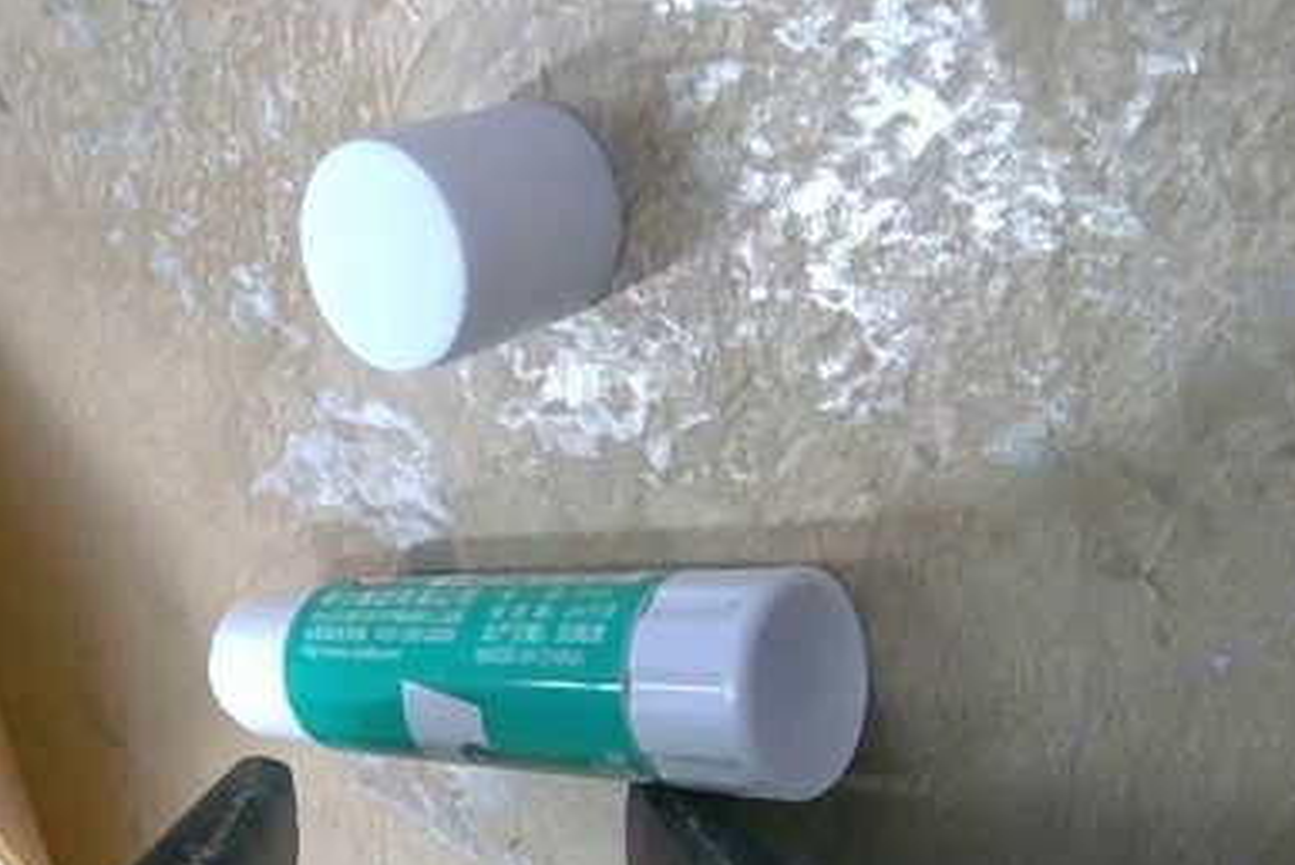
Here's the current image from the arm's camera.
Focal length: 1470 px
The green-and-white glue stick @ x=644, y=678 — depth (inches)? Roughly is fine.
5 inches or so.

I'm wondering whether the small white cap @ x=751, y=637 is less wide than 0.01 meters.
no

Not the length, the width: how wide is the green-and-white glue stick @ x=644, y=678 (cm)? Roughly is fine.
Maybe 2 centimeters.

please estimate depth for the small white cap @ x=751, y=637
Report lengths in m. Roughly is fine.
0.12 meters or so.

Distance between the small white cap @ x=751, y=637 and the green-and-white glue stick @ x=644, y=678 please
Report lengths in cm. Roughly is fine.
Roughly 1 centimeter.

